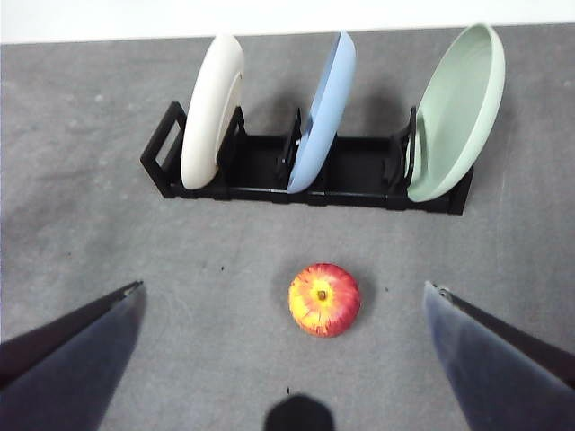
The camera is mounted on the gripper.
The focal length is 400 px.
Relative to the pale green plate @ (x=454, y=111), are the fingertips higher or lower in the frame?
Lower

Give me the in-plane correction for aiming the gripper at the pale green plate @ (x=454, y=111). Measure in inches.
right by 7, up by 0

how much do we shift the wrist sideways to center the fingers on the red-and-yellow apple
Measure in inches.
right by 1

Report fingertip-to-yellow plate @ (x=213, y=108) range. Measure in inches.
14

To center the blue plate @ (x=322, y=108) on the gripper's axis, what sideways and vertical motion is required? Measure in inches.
right by 1, up by 1

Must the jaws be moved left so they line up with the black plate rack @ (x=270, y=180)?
Yes

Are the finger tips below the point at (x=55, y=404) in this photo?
No

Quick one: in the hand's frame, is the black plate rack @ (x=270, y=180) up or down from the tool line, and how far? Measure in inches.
down by 3

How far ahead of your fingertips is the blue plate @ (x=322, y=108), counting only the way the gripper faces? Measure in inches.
11

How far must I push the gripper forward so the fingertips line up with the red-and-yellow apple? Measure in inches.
9

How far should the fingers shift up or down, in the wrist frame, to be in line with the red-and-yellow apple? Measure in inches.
down by 6

